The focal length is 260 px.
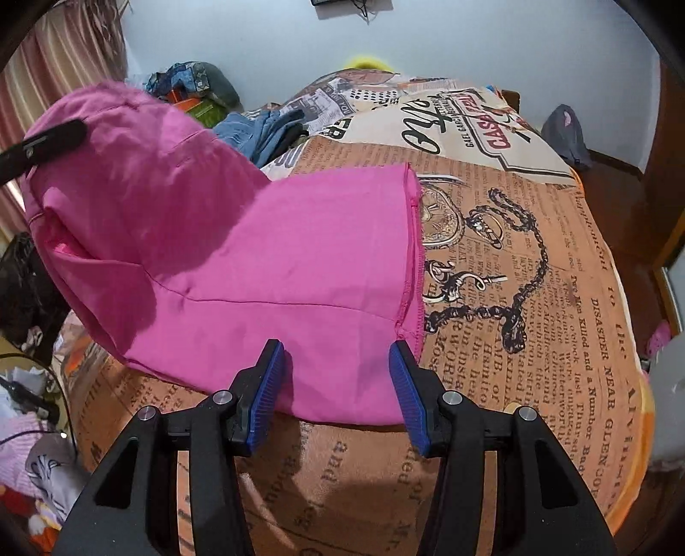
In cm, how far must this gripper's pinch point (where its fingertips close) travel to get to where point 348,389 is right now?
2.1

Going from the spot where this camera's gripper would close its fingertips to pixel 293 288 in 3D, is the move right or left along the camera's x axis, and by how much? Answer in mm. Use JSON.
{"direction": "left", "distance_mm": 24}

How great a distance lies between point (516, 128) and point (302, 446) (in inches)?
19.80

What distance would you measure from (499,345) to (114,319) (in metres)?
0.24

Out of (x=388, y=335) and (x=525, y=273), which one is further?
(x=525, y=273)

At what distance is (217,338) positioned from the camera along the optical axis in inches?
5.27

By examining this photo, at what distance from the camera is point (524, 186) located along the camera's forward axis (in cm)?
26.1

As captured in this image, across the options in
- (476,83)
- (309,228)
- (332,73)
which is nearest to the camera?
(309,228)

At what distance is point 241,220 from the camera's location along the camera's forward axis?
196 millimetres

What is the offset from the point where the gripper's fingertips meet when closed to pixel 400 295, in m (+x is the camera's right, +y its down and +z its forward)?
(0.035, -0.030, 0.014)

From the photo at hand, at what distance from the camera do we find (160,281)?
0.15 metres

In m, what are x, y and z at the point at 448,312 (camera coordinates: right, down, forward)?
(0.069, 0.017, 0.149)

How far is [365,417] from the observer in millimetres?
104

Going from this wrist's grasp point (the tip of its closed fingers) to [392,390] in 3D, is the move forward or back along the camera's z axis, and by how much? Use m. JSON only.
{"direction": "back", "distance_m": 0.019}

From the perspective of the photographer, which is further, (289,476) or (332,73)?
(332,73)

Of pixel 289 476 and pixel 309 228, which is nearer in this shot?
pixel 289 476

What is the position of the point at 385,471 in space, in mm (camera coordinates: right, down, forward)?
(22, 80, 90)

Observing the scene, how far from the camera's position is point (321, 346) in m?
0.13

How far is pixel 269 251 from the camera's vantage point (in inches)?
6.79

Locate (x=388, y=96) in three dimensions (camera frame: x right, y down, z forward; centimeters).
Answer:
(13.5, -47.2, 53.2)

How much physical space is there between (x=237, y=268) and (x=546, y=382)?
0.729 feet

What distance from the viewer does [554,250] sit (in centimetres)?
19.7

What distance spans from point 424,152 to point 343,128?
134mm

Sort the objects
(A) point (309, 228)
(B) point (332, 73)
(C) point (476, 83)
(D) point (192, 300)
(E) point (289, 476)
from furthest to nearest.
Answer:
1. (C) point (476, 83)
2. (B) point (332, 73)
3. (A) point (309, 228)
4. (D) point (192, 300)
5. (E) point (289, 476)

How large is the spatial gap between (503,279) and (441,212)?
98mm

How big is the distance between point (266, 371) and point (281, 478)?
5.1cm

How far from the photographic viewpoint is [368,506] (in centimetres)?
8.0
